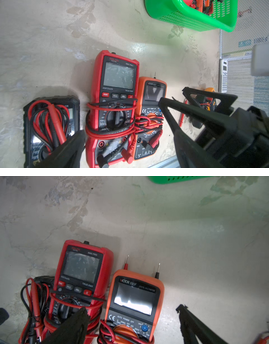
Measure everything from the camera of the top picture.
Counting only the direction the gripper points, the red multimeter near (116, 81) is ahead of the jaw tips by 8.0 cm.
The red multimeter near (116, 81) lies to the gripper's left.
